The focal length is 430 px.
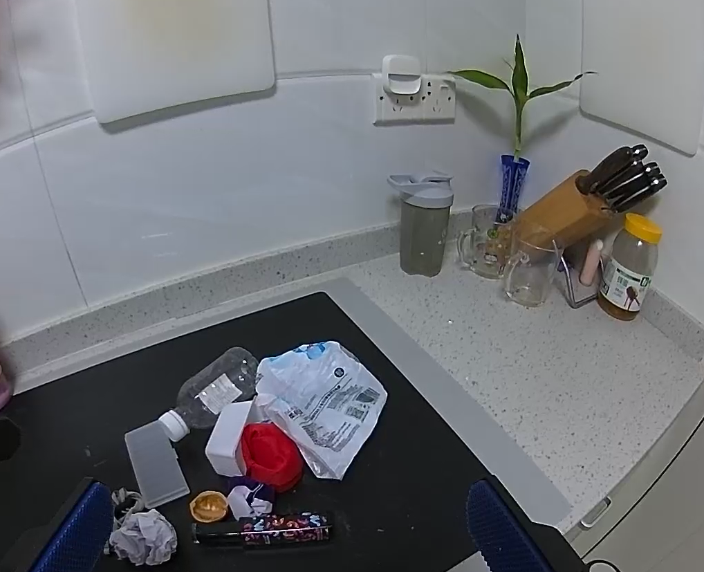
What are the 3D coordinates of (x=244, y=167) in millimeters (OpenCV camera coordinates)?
(-146, -172, 574)

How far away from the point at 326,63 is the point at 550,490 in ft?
1.994

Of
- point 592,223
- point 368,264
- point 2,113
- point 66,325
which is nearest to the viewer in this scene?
point 2,113

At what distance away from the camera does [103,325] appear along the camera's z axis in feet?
1.790

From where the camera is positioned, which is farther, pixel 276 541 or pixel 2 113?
pixel 2 113

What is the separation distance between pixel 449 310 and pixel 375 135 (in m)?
0.298

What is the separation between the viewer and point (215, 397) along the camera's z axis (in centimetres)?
41.9

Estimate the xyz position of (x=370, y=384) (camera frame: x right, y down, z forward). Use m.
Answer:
(0.021, 0.105, 0.449)

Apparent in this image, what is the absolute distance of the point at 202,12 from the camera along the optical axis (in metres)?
0.434

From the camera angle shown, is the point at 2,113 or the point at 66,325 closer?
the point at 2,113

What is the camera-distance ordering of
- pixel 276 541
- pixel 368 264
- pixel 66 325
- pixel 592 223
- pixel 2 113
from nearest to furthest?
pixel 276 541
pixel 2 113
pixel 66 325
pixel 592 223
pixel 368 264

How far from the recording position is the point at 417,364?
533 millimetres

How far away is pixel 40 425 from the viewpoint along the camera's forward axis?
1.348 ft

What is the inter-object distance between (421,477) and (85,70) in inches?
23.65

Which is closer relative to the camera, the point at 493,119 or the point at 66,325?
the point at 66,325

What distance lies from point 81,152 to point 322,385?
1.361 ft

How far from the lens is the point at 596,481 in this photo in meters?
0.378

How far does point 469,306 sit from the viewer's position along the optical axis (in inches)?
25.64

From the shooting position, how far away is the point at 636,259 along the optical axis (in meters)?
0.588

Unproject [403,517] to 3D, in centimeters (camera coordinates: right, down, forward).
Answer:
(5.4, 21.0, 35.1)

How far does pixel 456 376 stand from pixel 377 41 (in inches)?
19.68

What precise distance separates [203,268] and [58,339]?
24.7 cm

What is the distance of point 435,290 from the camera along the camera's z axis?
684 mm
